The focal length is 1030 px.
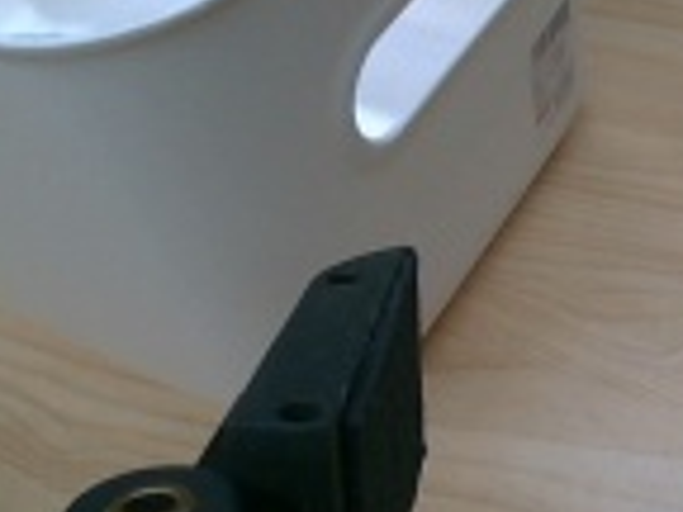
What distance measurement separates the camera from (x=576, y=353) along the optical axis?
292mm

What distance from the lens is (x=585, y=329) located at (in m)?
0.297

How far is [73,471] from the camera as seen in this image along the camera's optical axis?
314mm

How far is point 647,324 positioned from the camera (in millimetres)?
292

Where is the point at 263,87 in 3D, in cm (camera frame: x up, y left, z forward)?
(3.2, 1.4, 20.2)

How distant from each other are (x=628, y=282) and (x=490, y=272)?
0.141ft

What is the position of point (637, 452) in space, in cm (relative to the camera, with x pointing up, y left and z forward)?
(-5.3, -8.0, 26.8)

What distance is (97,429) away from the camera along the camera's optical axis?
1.054 ft

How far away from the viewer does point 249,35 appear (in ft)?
0.631

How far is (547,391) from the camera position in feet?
0.943

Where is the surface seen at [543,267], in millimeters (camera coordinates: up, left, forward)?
(-4, -63, 315)

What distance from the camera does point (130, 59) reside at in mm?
185

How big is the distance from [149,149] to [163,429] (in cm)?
13.1

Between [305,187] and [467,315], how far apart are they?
0.330 ft

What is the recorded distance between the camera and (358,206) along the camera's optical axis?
244mm

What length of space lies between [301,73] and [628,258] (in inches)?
5.65
